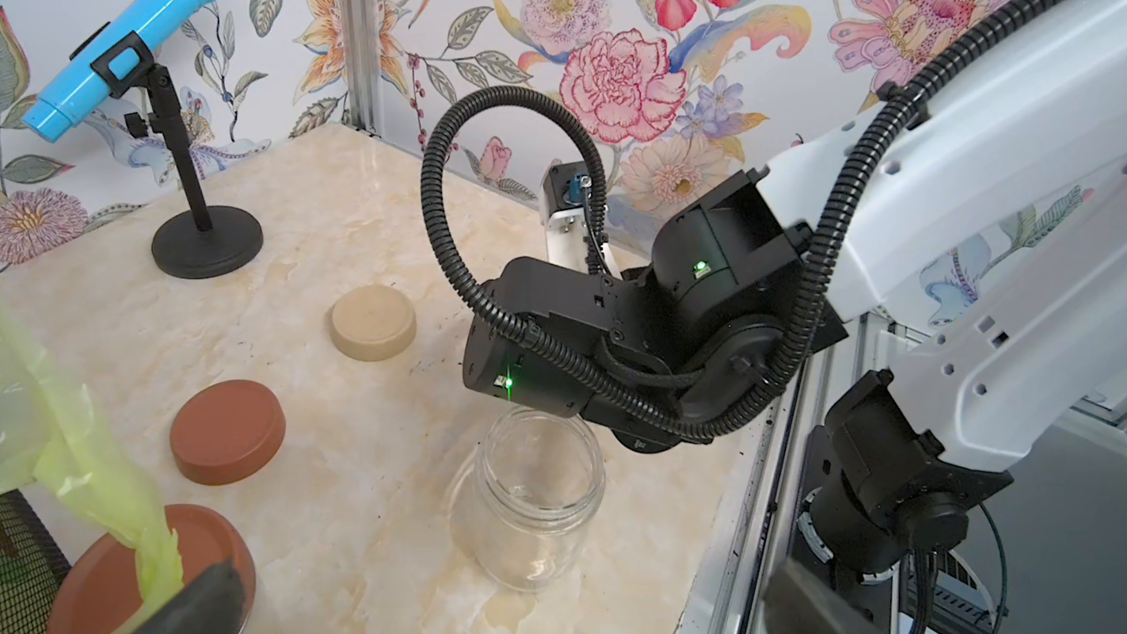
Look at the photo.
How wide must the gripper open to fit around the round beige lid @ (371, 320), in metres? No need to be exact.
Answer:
0.08 metres.
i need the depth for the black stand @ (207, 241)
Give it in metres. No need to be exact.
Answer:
0.59 metres.
